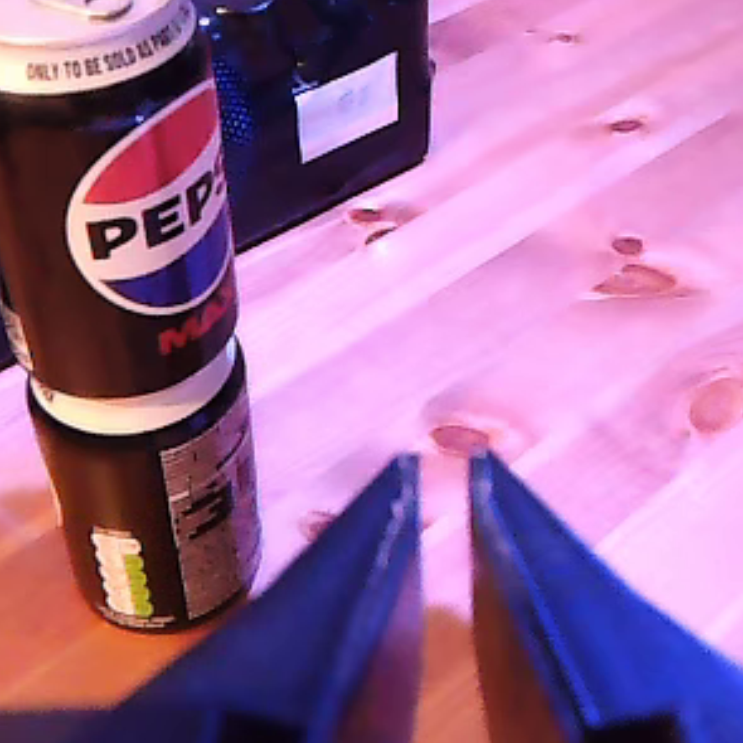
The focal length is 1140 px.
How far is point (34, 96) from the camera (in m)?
0.25
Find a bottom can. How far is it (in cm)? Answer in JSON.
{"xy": [149, 472], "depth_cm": 33.2}
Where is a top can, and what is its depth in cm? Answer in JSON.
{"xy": [76, 11], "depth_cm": 26.1}
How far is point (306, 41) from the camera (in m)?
0.51
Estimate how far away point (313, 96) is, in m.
0.53
